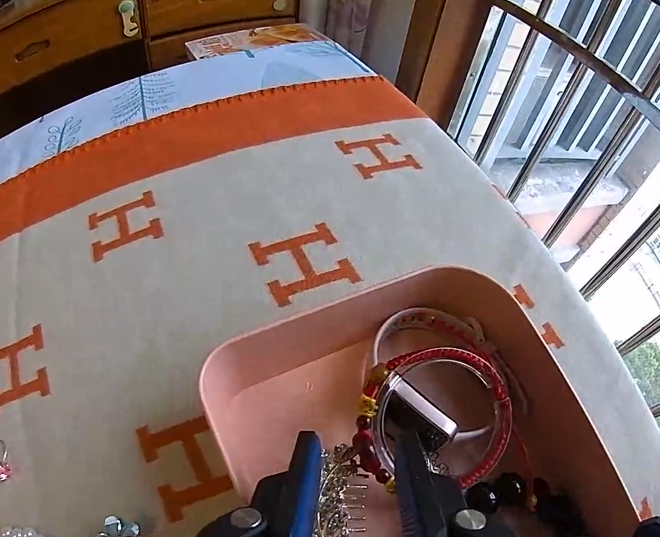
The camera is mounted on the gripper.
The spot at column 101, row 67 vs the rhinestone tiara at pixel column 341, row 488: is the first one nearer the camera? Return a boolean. False
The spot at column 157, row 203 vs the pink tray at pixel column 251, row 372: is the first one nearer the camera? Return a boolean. False
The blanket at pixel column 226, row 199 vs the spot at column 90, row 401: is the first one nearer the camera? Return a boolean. False
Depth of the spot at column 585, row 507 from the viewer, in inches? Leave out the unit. 4.8
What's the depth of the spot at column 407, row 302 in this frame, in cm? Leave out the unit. 17.0
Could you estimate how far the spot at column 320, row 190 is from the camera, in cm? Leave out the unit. 24.5
